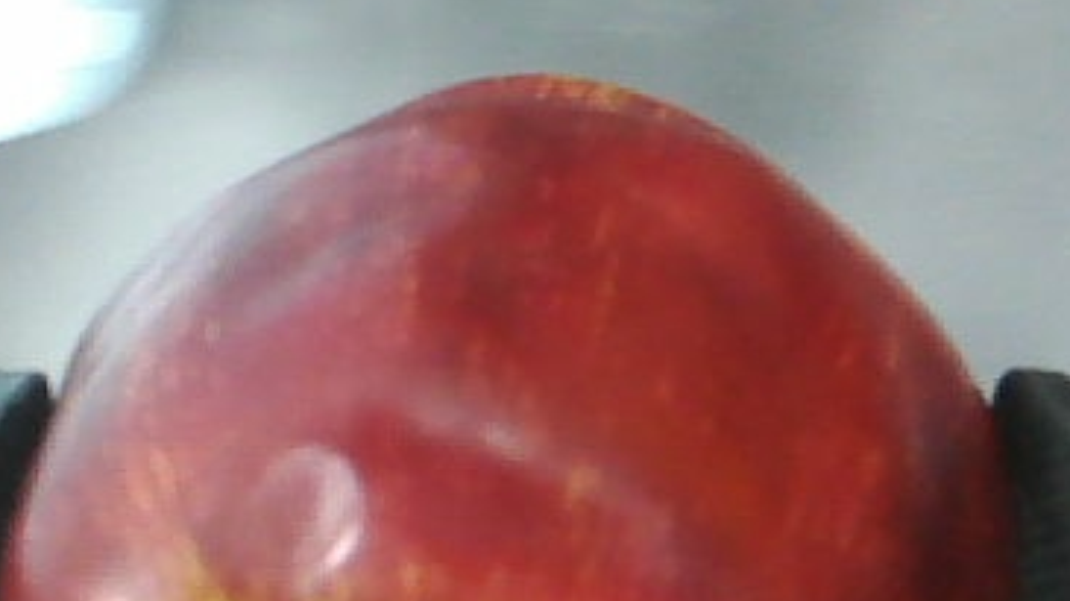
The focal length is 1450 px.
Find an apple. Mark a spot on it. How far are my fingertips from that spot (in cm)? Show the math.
Where the fingertips would meet: at (527, 483), depth ≈ 12.0 cm
Apple: at (514, 499), depth ≈ 8.9 cm
Ahead = object depth - fingertip depth = 8.9 - 12.0 = -3.1 cm
Right of the fingertips ≈ -0.1 cm
Down from the fingertips ≈ -0.7 cm
Total distance = sqrt(ahead^2 + right^2 + down^2) = sqrt((-3.1)^2 + (-0.1)^2 + (-0.7)^2) = 3.2 cm
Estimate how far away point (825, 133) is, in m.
0.251
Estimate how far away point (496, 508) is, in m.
0.089
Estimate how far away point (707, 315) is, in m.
0.101
